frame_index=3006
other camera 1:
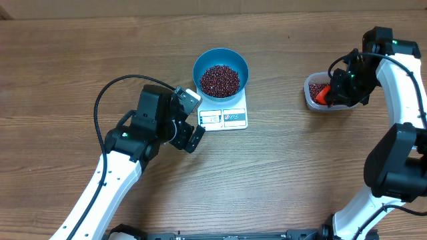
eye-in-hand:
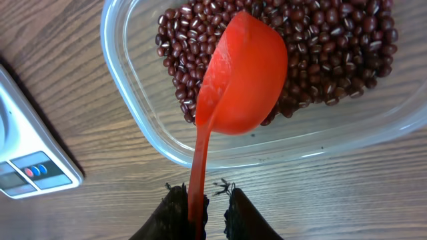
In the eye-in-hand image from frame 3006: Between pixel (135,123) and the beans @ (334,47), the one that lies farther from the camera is pixel (135,123).
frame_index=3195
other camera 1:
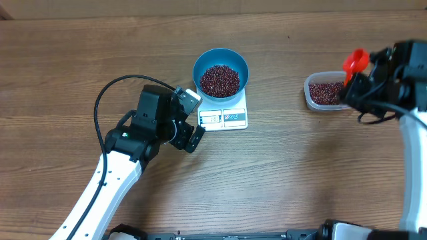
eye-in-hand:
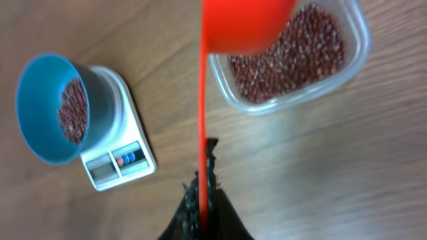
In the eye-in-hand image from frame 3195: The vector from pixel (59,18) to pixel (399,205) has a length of 67.3 cm.
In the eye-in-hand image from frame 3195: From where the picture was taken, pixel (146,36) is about 38.0 cm away.
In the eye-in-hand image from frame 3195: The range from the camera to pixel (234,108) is 33.2 cm.
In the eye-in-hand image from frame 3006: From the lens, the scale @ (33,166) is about 26.8 cm away.
